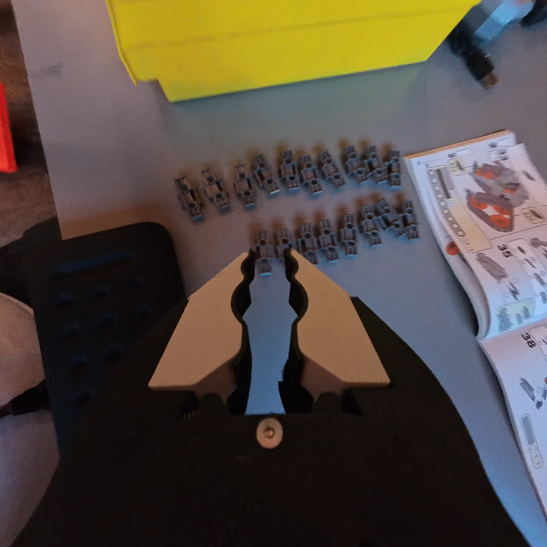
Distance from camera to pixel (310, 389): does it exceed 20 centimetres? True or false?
false
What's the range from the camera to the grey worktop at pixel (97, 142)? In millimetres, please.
196 millimetres
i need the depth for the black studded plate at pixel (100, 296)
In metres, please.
0.162 metres
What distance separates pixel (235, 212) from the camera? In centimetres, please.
20.1 centimetres
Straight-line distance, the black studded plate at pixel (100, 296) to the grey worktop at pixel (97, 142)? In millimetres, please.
135 millimetres
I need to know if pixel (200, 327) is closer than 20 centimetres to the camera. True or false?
true
